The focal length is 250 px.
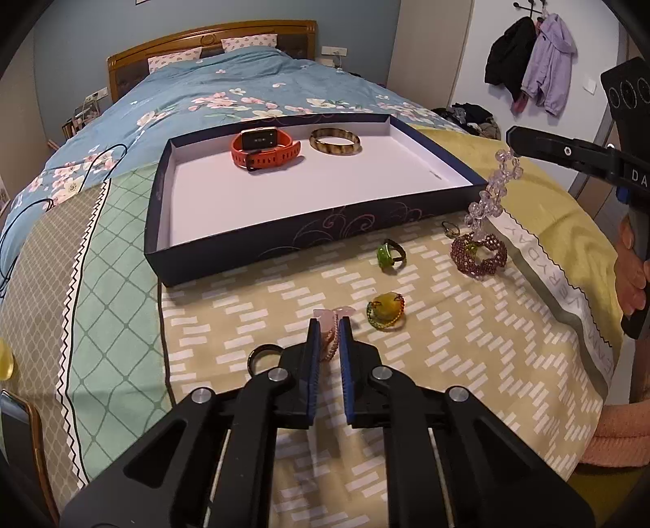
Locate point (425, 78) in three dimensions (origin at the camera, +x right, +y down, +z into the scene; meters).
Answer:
(0.874, -1.634, 1.660)

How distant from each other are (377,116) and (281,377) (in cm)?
34.7

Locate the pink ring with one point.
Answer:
[329,333]

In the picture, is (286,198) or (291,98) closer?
(286,198)

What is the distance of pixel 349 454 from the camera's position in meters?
0.090

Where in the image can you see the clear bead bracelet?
[493,191]

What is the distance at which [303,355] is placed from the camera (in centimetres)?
8.9

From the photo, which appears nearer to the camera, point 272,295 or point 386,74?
point 272,295

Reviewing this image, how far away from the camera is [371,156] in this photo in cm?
27.0

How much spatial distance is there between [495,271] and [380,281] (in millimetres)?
107

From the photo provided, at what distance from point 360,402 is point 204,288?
4.54 inches

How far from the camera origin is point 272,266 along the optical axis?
0.157 meters

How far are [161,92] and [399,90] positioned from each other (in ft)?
7.129

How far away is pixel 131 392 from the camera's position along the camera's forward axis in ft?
0.290

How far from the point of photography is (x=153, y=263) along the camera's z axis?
11.7 cm

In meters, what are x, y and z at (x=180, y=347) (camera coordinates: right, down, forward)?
(-0.080, 0.046, 0.113)

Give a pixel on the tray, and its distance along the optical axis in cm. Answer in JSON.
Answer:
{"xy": [280, 243], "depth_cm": 15.3}

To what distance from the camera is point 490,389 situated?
4.41 inches

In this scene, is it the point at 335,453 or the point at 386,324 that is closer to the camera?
the point at 335,453

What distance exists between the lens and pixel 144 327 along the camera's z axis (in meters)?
0.116
